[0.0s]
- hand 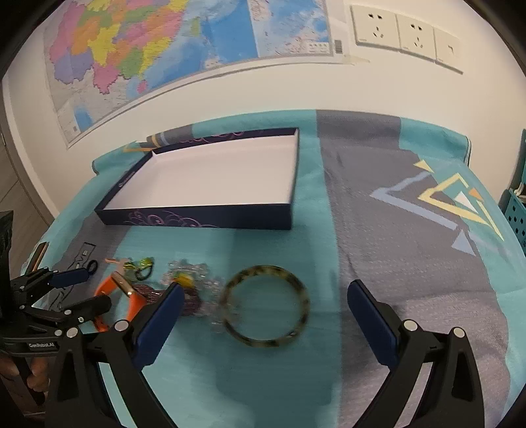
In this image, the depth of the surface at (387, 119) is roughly 28.7 cm.
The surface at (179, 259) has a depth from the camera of 18.2 cm.
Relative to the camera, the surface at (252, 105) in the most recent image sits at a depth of 34.1 cm.
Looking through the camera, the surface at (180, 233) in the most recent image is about 20.6 cm away.
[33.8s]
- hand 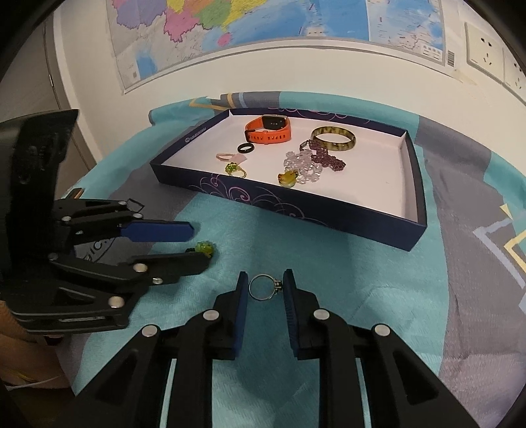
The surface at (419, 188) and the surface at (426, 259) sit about 6.4 cm from each other.
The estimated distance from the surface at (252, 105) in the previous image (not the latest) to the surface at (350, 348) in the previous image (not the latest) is 40.2 cm.
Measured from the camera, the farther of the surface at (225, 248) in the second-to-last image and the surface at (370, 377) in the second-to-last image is the surface at (225, 248) in the second-to-last image.
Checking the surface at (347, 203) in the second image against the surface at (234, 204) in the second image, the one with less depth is the surface at (347, 203) in the second image.
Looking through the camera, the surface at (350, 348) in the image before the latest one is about 10.5 cm away.
